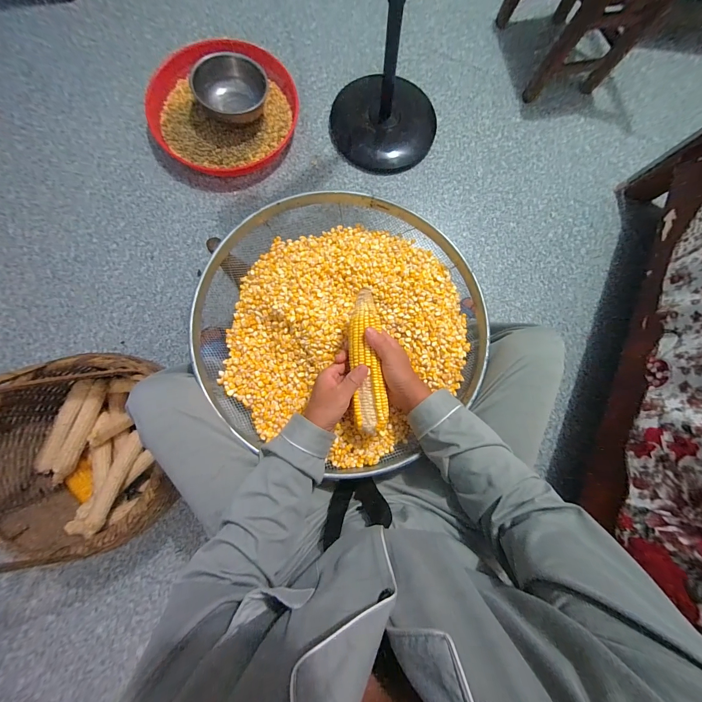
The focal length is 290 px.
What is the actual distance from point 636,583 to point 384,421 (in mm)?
289

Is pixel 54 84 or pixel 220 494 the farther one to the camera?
pixel 54 84

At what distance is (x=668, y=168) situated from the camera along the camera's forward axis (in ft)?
2.870

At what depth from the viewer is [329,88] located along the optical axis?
102.5cm

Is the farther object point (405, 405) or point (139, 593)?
point (139, 593)

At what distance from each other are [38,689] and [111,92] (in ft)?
5.637

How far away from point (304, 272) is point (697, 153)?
1.122m

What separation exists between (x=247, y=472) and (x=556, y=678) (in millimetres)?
366

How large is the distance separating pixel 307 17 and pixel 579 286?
1.346 m

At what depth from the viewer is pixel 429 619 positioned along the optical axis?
8.80 inches

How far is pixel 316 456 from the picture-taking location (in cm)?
40.9

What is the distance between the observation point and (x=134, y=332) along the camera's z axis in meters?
0.886

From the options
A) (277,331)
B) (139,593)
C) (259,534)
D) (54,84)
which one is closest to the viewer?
(259,534)

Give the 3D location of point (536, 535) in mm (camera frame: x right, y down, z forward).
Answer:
(200, 198, 317)

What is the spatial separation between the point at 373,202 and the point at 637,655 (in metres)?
0.637

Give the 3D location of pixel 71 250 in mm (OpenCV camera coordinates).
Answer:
(-859, -309, 908)

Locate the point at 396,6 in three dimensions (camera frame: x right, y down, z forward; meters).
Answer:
(0.106, -0.806, 0.691)

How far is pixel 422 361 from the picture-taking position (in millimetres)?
520

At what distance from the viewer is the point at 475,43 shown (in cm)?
106.9

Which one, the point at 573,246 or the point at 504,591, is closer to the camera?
the point at 504,591

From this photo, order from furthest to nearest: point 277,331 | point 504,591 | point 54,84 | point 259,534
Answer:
point 54,84 > point 277,331 > point 259,534 > point 504,591

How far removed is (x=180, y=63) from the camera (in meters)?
0.972

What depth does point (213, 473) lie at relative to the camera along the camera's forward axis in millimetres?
403
